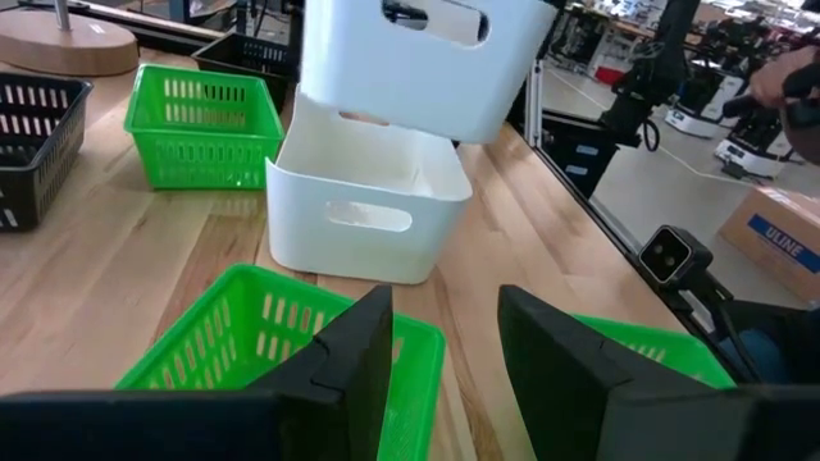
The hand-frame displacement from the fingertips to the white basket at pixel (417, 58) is 0.9 cm left, 6.7 cm up and 11.3 cm forward.
